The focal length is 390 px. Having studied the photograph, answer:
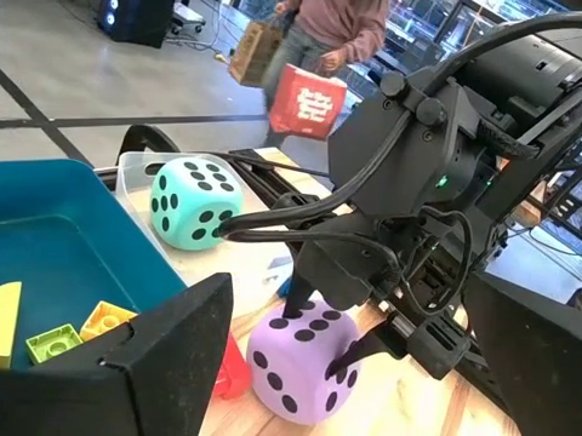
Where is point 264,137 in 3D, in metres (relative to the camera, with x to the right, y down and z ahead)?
(-0.195, -0.620, 3.055)

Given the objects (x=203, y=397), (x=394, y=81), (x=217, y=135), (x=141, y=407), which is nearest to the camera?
(x=141, y=407)

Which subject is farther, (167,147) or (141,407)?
(167,147)

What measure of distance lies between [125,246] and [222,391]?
0.162m

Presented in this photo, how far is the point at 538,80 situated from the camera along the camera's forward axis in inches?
8.24

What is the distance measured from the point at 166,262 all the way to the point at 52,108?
2.198m

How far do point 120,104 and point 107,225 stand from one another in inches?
92.69

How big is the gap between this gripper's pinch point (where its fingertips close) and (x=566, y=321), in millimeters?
51

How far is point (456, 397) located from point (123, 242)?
1.413 feet

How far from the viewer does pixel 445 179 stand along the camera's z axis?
0.198 m

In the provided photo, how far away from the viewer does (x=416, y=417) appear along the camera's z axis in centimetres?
42.5

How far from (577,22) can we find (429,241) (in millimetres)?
144

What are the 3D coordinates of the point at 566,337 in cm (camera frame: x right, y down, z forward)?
(5.0, 2.2, 6.6)

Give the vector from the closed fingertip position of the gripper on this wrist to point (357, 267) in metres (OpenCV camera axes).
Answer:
(0.021, 0.009, 0.121)

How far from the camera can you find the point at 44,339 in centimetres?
31.0

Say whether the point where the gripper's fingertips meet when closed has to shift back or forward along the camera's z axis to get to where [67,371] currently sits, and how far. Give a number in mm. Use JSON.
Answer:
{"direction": "back", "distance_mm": 49}

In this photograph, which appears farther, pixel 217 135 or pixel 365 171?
pixel 217 135

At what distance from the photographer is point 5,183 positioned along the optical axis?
1.219 ft

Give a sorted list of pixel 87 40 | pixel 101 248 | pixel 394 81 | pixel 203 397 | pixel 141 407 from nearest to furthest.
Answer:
pixel 141 407
pixel 203 397
pixel 394 81
pixel 101 248
pixel 87 40

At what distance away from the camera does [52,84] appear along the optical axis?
7.595 ft

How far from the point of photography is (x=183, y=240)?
0.448 m

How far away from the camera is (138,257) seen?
373 millimetres

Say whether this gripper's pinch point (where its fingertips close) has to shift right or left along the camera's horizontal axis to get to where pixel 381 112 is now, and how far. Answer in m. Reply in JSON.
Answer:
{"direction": "right", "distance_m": 0.027}

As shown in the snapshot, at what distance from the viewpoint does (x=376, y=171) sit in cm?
19.5

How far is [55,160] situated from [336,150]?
31.0 centimetres

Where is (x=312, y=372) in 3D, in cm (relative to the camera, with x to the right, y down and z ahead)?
(1.8, 12.6, 31.7)

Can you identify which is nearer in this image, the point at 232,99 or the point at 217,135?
the point at 217,135
